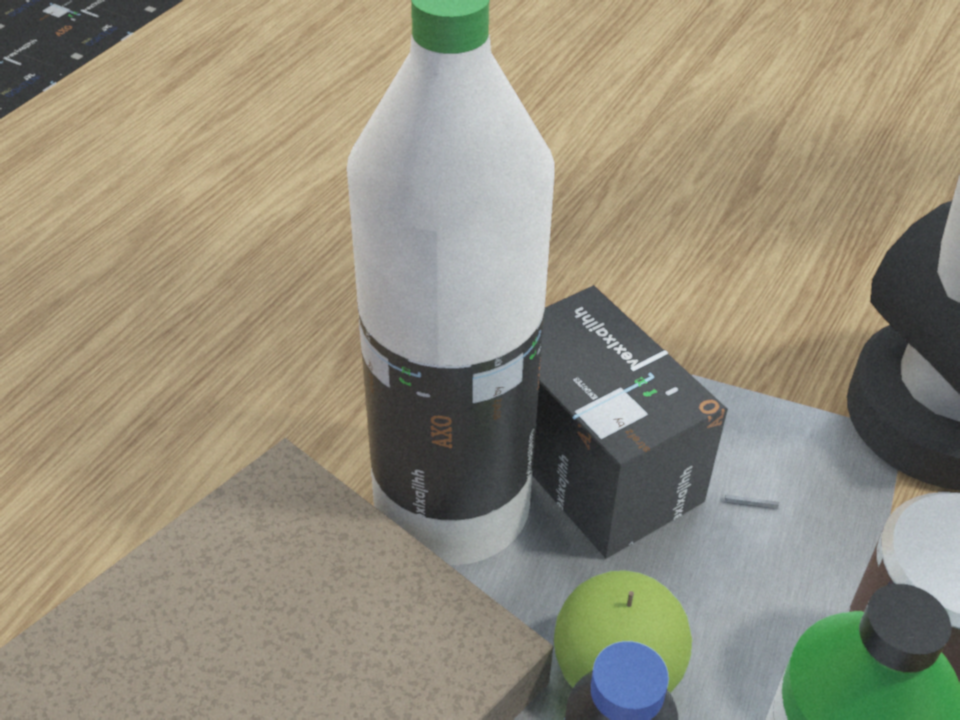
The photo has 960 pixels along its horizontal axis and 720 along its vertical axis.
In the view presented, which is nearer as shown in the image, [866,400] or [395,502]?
[395,502]

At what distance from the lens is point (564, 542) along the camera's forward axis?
654mm

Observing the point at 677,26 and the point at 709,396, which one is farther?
the point at 677,26

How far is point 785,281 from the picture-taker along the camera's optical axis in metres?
0.807

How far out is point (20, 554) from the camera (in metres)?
0.644

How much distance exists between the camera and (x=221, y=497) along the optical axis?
0.627 m

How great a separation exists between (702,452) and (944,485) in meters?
0.155

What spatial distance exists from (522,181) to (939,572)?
9.66 inches

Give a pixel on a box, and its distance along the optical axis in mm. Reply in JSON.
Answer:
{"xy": [619, 424], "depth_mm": 608}

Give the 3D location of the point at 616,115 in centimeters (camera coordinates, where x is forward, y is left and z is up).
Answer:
(94.1, -10.8, 19.3)

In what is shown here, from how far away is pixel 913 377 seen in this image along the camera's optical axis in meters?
0.683

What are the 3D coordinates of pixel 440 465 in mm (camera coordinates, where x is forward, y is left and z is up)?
(582, 19, -52)

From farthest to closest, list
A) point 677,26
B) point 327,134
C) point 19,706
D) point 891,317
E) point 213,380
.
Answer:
point 677,26 → point 327,134 → point 213,380 → point 891,317 → point 19,706

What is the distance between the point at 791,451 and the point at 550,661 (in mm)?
215

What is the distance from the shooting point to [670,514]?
2.159 feet

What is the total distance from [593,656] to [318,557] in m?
0.148

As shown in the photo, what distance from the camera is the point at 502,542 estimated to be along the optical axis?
645mm

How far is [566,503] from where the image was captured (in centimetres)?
66.1
